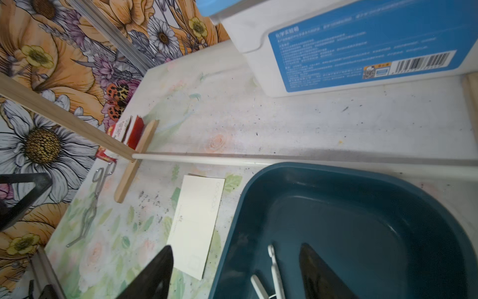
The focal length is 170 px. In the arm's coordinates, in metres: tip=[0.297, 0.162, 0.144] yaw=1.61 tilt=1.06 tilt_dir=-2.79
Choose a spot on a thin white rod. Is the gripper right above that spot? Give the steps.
Thin white rod: at (410, 170)
Spot straight below the gripper: (290, 255)
Error right in the image ≈ 0.130 m
Error up in the image ≈ 0.067 m
Image right, in the arm's axes = (cos(yaw), sin(yaw)) = (cos(1.61), sin(1.61)) = (-0.039, 0.999)
Image up, in the arm's axes = (-sin(yaw), cos(yaw)) = (-0.999, -0.039)
Move = error right × image right + error up × image up = 0.130 × (-0.039, 0.999) + 0.067 × (-0.999, -0.039) = (-0.072, 0.127) m
Target = tip + move = (0.297, 0.162) + (-0.072, 0.127) = (0.225, 0.289) m
Distance to move = √((-0.072)² + 0.127²) = 0.146 m
Lined up (within 0.02 m)? 0.146 ≥ 0.02, so no
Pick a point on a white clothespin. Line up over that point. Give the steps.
White clothespin: at (258, 285)
Spot straight below the gripper: (290, 255)
Error right in the image ≈ -0.041 m
Error up in the image ≈ -0.029 m
Image right, in the arm's axes = (cos(yaw), sin(yaw)) = (cos(1.61), sin(1.61)) = (-0.039, 0.999)
Image up, in the arm's axes = (-sin(yaw), cos(yaw)) = (-0.999, -0.039)
Move = error right × image right + error up × image up = -0.041 × (-0.039, 0.999) + (-0.029) × (-0.999, -0.039) = (0.031, -0.040) m
Target = tip + move = (0.297, 0.162) + (0.031, -0.040) = (0.328, 0.122) m
Distance to move = √(0.031² + (-0.040)²) = 0.051 m
Already lined up (within 0.02 m)? 0.051 ≥ 0.02, so no
